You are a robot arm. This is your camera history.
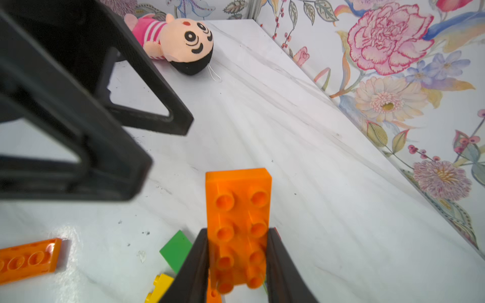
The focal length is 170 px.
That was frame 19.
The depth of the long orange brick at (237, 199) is 7.8 centimetres.
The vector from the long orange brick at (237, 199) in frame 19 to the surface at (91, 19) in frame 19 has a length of 11.0 centimetres.
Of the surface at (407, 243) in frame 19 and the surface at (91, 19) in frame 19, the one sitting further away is the surface at (407, 243) in frame 19.
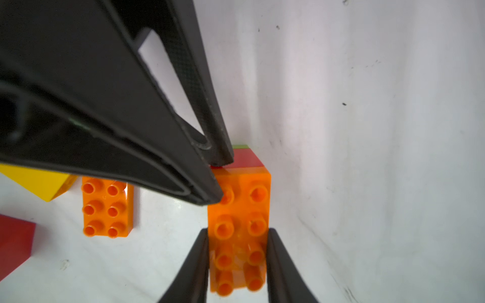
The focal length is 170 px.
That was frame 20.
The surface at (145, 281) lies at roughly 15.4 centimetres from the camera.
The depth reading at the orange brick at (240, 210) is 8.0 centimetres.
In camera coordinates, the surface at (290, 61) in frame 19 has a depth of 53.7 centimetres.
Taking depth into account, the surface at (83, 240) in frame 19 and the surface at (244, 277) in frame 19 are 23.0 centimetres apart.
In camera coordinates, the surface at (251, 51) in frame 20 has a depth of 12.4 centimetres.
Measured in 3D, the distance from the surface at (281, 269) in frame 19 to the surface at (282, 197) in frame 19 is 24.0 centimetres.
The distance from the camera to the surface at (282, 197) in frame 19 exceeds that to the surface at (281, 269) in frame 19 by 22.9 centimetres.
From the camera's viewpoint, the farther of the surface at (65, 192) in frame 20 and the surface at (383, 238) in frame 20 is the surface at (383, 238) in frame 20.
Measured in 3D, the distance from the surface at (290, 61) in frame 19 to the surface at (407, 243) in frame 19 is 49.3 centimetres.
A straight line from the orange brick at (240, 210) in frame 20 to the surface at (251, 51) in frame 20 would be 10.3 centimetres long.
